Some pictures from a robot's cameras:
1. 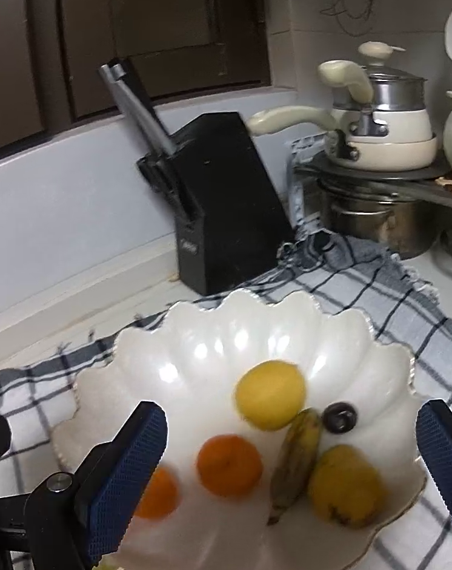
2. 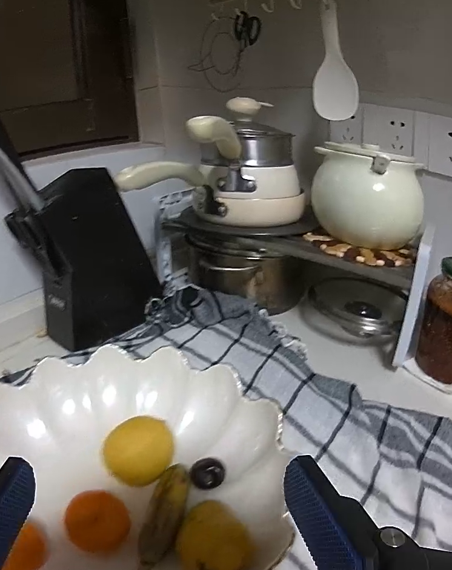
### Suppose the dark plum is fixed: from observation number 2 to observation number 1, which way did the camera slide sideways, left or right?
left

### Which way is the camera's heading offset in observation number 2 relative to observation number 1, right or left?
right

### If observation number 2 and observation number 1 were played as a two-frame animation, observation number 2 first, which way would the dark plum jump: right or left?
right

